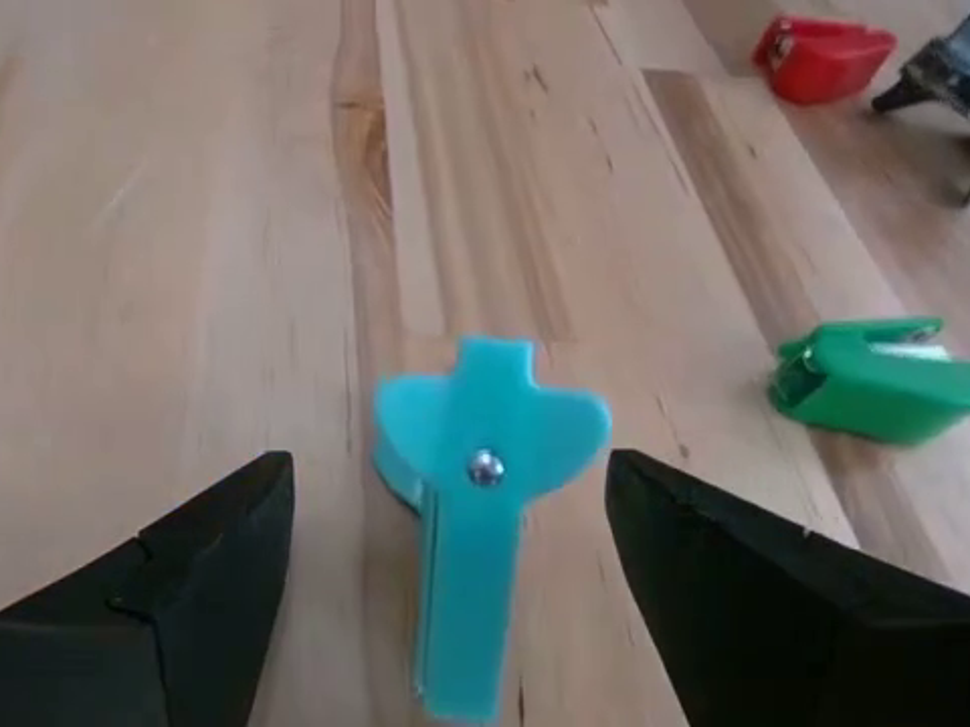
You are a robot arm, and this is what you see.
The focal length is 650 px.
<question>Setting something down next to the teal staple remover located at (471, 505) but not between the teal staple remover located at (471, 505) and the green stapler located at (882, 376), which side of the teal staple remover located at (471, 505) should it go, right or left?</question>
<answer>Left.</answer>
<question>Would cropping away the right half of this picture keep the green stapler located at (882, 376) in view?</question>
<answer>No.</answer>
